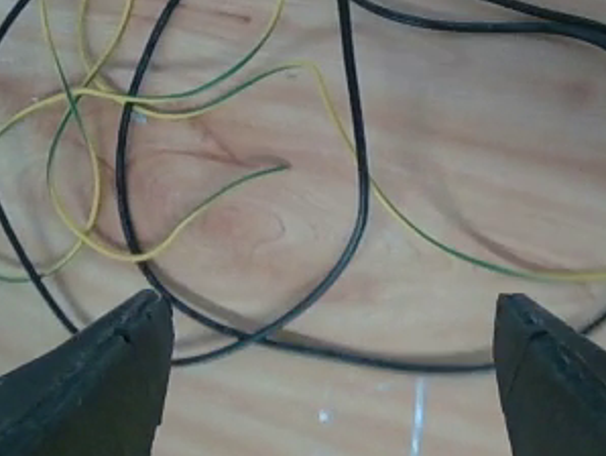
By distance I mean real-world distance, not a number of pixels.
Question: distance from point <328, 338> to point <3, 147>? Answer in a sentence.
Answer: It comes to 13.6 centimeters.

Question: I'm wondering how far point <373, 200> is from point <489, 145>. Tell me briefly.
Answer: 3.6 centimeters

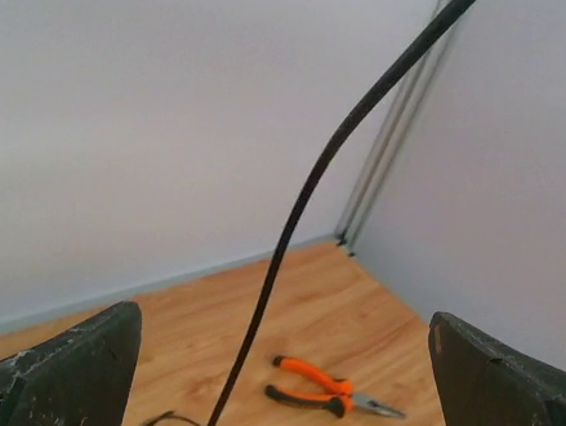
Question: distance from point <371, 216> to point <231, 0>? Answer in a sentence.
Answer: It comes to 48.2 centimeters.

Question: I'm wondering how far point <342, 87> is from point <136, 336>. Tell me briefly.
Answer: 58.6 centimeters

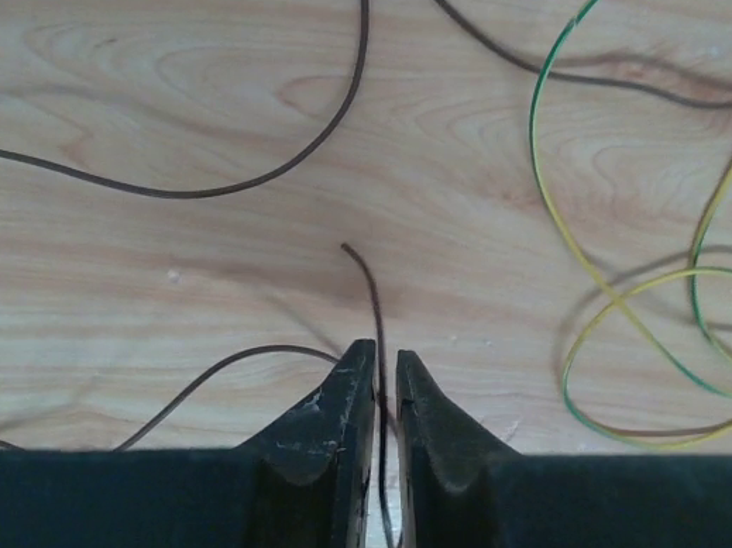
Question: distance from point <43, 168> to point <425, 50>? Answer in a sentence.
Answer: It comes to 10.6 centimeters.

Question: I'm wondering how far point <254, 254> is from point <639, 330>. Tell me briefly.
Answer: 11.8 centimeters

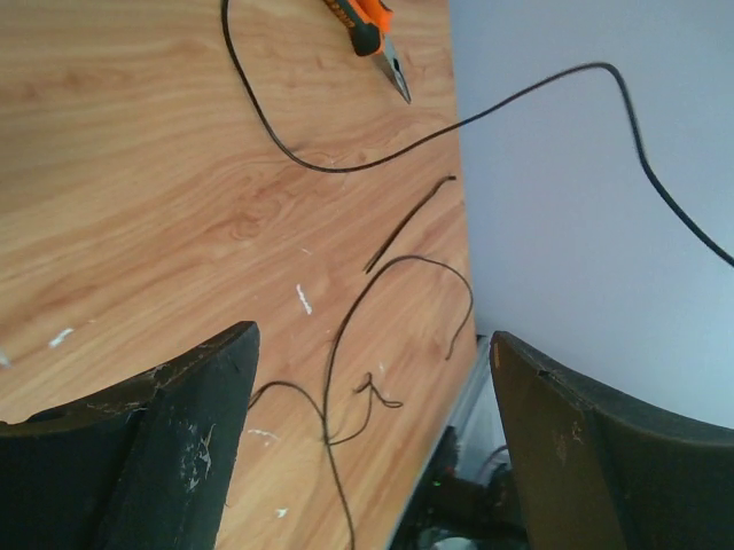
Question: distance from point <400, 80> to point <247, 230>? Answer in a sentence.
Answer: It comes to 21.4 centimeters.

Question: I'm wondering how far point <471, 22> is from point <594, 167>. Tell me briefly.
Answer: 24.4 centimeters

